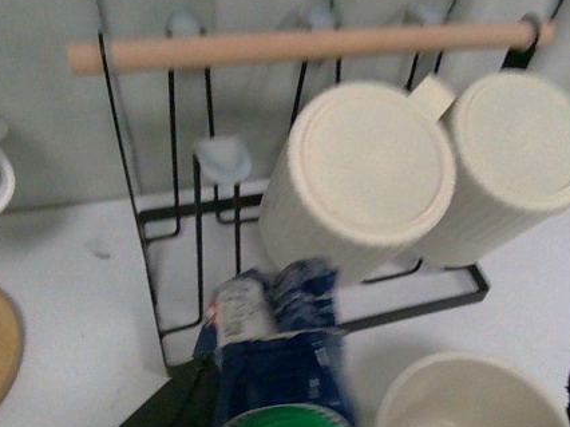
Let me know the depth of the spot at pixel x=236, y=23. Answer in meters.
0.308 meters

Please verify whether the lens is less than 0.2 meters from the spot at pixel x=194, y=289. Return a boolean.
false

